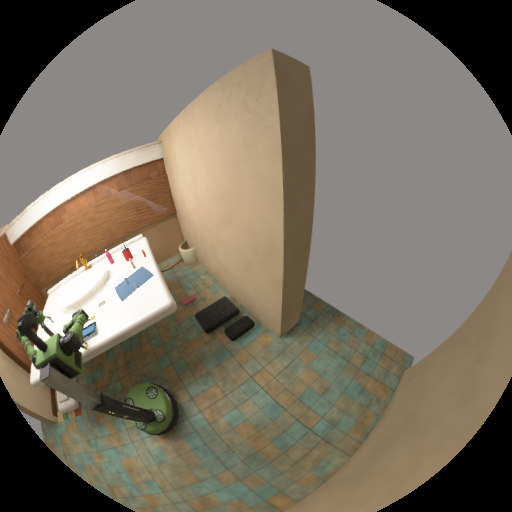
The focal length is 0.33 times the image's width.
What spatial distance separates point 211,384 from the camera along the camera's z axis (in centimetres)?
132.4

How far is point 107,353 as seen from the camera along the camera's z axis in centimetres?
144.6

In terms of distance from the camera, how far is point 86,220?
5.763ft

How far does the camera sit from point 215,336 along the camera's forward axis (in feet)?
5.913

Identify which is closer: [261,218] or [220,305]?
[261,218]

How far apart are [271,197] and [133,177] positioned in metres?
2.634

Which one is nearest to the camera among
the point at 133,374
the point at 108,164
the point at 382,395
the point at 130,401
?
the point at 130,401

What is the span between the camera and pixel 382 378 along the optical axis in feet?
3.582

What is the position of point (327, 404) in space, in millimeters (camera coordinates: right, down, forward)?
(660, 1371, 1049)

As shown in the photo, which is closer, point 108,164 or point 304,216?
point 304,216

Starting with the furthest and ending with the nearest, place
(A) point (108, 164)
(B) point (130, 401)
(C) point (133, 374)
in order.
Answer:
1. (A) point (108, 164)
2. (C) point (133, 374)
3. (B) point (130, 401)

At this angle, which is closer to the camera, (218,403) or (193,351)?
(218,403)

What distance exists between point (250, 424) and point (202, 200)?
2.258m

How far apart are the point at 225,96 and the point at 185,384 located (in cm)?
247.0

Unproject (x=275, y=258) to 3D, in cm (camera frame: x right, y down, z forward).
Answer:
(13.1, 1.7, 114.2)

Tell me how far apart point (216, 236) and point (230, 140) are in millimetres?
1062

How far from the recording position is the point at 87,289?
1175mm

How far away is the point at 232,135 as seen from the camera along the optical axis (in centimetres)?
88.7

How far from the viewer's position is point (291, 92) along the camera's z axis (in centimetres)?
56.0

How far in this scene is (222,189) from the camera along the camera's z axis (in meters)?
1.274

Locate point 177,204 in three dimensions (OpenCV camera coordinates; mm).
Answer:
(-1350, -886, 2629)

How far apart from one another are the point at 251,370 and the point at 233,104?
7.181ft

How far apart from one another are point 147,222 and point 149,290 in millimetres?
1867
